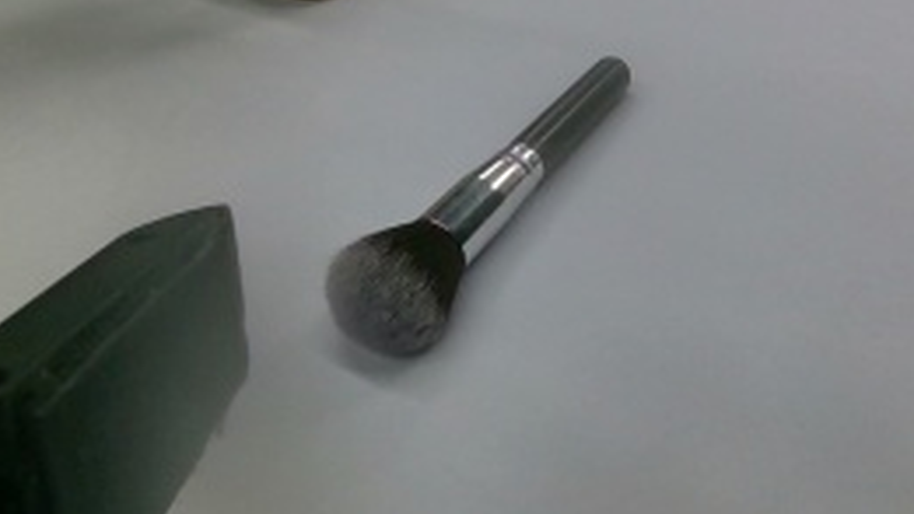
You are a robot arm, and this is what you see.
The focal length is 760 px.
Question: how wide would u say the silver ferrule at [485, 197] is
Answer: For the silver ferrule at [485, 197], the width is 0.018 metres.

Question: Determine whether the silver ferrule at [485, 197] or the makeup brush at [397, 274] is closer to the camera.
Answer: Of the silver ferrule at [485, 197] and the makeup brush at [397, 274], the camera is closer to the makeup brush.

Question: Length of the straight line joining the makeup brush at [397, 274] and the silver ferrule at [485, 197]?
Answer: Going straight from the makeup brush at [397, 274] to the silver ferrule at [485, 197] covers 0.048 metres.

